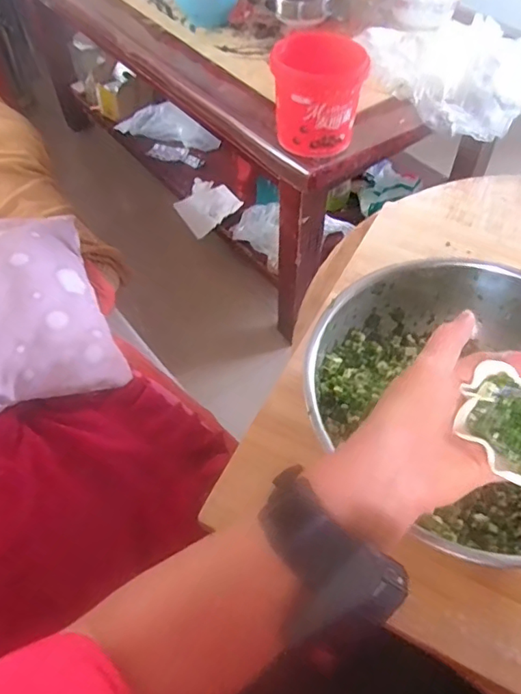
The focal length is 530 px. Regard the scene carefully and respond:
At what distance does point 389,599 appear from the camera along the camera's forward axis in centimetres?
25.9

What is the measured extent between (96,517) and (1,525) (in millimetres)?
94

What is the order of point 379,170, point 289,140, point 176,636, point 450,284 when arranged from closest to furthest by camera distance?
1. point 176,636
2. point 450,284
3. point 289,140
4. point 379,170

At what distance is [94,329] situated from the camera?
658mm

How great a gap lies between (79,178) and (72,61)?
1.137ft

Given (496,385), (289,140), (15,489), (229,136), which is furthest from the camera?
(229,136)

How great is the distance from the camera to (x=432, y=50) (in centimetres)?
81.9

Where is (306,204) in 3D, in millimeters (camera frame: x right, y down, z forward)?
(75, -232, 843)

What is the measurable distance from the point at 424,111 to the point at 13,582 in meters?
0.841

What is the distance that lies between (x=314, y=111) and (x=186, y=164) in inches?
28.04

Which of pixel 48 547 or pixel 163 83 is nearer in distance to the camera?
pixel 48 547

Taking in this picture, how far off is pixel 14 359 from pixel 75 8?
1009mm

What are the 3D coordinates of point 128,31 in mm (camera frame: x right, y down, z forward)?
(-271, -649, 1061)

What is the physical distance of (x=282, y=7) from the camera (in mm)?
1010

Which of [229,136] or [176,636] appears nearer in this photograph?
[176,636]

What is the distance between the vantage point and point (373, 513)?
0.298 meters

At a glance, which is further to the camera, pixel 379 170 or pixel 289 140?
pixel 379 170

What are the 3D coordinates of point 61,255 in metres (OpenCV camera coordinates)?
(-0.265, -0.122, 0.701)

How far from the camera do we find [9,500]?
1.880 feet

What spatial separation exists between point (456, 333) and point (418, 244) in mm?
347

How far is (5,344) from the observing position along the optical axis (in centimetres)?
60.2

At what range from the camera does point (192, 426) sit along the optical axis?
2.020 feet

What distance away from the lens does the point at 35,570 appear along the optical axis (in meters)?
0.550
